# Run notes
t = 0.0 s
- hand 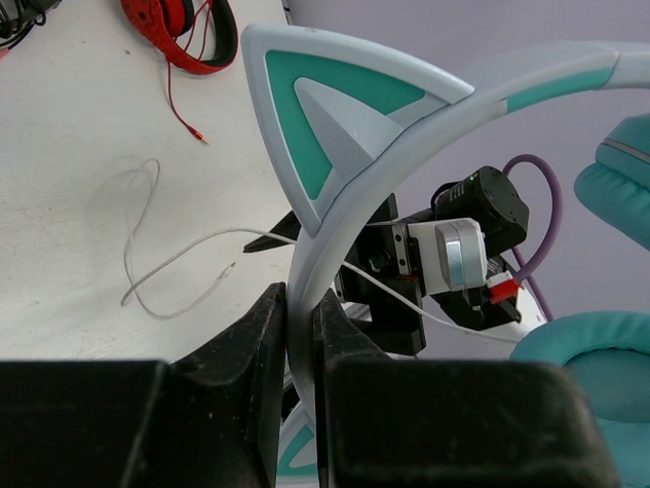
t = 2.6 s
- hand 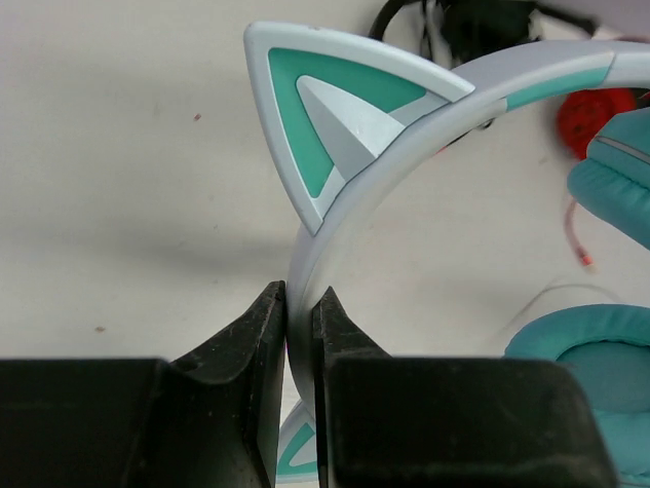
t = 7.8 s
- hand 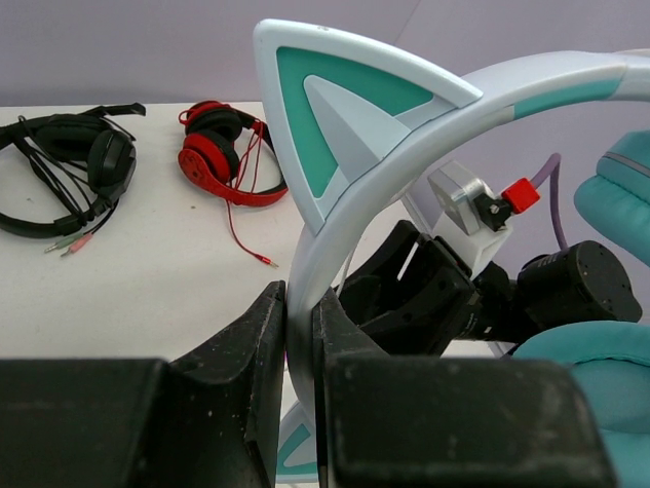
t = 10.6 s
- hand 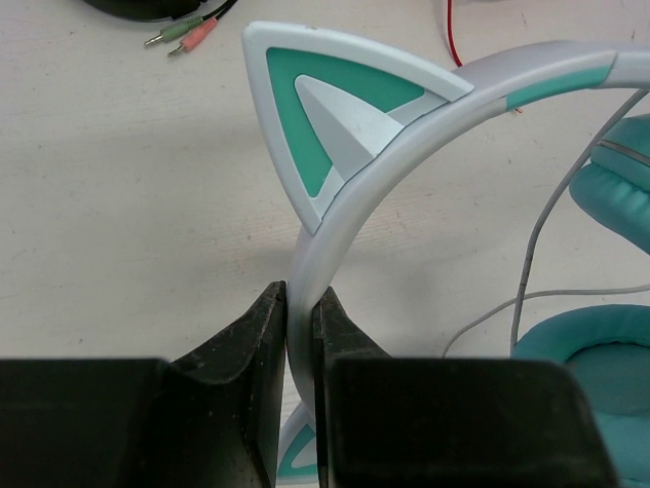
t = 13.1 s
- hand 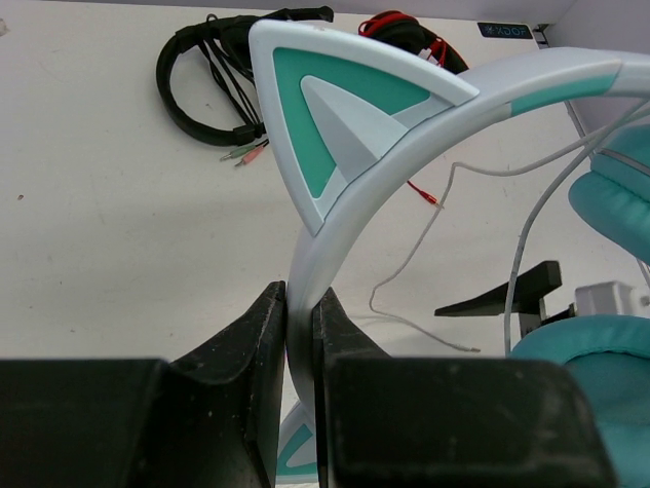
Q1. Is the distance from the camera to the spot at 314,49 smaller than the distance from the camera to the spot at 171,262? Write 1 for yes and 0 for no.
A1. 1

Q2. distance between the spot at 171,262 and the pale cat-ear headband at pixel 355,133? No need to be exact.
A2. 39 cm

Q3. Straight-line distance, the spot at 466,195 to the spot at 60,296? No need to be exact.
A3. 51 cm

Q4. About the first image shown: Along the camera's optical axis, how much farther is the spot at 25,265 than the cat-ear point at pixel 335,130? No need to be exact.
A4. 30 cm

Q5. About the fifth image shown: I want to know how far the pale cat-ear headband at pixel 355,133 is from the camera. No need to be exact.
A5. 10 cm

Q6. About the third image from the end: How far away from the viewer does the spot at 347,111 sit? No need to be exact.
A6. 10 cm

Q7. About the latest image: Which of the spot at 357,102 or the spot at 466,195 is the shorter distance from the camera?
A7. the spot at 357,102

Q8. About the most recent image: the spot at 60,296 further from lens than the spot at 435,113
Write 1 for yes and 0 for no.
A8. 1

